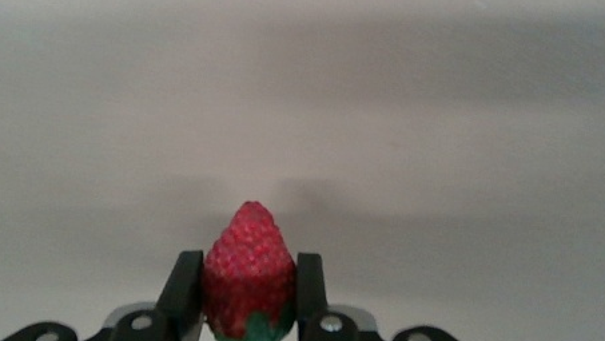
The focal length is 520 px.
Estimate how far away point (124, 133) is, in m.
0.189
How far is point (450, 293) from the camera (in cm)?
19.6
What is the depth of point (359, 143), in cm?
18.4
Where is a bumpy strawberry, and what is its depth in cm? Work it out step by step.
Position in the image: (249, 268)
Endpoints: (203, 274), (294, 274)
Apparent size = 294 - 203 = 91 px
Physical size: about 2.5 cm
Depth = focal length * physical size / apparent size = 520 * 2.5 / 91 = 14.3 cm
